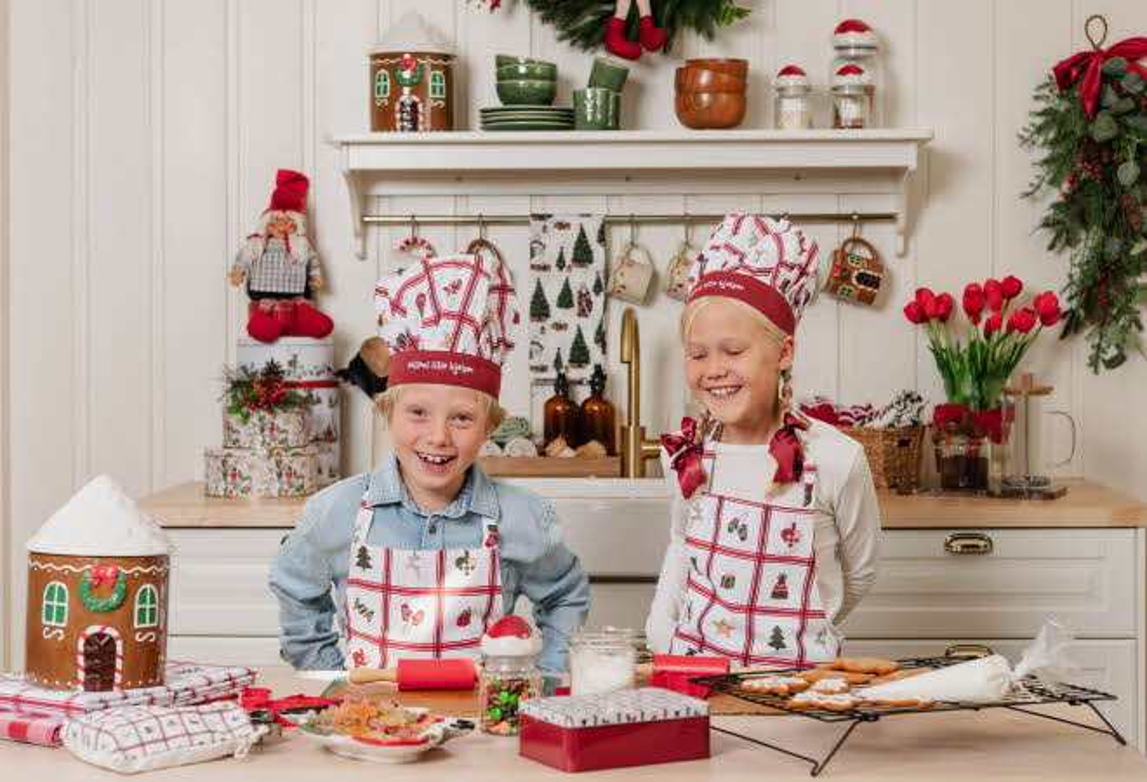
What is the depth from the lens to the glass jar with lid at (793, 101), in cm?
317.4
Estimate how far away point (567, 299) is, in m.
3.354
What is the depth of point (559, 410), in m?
3.309
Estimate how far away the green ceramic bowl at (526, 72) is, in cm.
315.6
